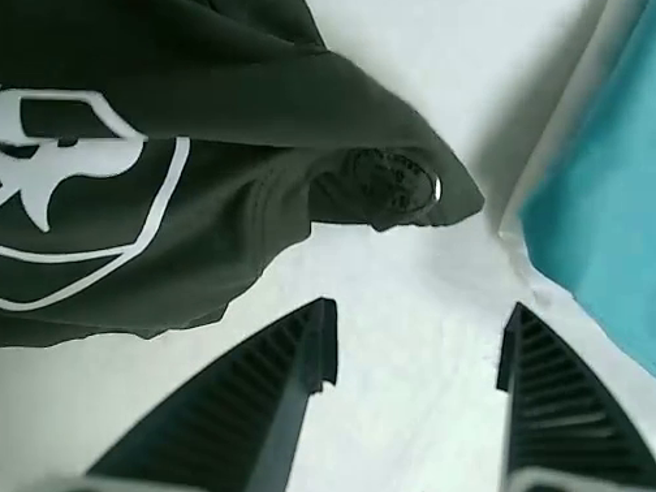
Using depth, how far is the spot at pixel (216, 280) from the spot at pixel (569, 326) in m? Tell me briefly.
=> approx 0.161 m
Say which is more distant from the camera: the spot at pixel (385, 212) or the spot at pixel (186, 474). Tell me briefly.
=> I think the spot at pixel (385, 212).
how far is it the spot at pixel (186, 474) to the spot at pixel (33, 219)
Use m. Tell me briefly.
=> ~0.169 m
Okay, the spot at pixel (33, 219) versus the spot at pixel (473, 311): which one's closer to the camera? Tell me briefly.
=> I'd say the spot at pixel (33, 219).
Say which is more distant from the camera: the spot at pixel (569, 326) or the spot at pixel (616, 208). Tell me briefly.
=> Farther: the spot at pixel (569, 326)
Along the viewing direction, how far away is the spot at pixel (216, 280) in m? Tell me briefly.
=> Roughly 0.236 m from the viewpoint.
